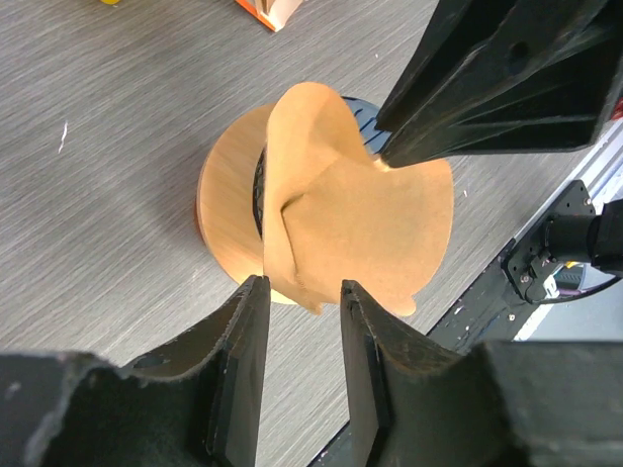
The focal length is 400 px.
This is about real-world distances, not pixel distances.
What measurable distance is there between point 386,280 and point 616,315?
651mm

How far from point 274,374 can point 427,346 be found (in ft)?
1.06

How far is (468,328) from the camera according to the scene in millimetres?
492

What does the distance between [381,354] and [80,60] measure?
1.109 ft

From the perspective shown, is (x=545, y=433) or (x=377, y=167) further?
(x=377, y=167)

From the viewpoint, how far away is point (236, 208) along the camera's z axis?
0.22 metres

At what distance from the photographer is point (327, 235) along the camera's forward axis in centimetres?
19.9

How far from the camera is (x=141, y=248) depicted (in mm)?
328

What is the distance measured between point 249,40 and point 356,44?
11.7cm

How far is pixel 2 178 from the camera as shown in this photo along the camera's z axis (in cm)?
28.6

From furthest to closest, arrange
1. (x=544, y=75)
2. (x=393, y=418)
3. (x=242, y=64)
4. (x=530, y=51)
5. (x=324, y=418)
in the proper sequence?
(x=324, y=418)
(x=242, y=64)
(x=544, y=75)
(x=530, y=51)
(x=393, y=418)

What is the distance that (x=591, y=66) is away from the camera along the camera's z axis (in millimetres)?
119

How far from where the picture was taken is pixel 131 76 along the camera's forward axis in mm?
322

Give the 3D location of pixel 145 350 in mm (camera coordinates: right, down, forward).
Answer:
(-139, 98, 330)

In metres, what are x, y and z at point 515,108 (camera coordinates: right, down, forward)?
(0.073, -0.045, 0.142)

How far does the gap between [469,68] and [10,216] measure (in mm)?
319

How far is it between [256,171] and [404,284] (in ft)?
0.33

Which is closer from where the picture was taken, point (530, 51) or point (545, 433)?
point (545, 433)

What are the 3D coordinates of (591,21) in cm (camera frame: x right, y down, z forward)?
(6.9, -5.3, 9.8)

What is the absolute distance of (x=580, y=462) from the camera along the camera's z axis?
29 millimetres

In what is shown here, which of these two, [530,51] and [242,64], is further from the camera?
[242,64]

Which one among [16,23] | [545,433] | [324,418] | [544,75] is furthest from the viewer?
[324,418]

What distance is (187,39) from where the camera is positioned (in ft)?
1.12
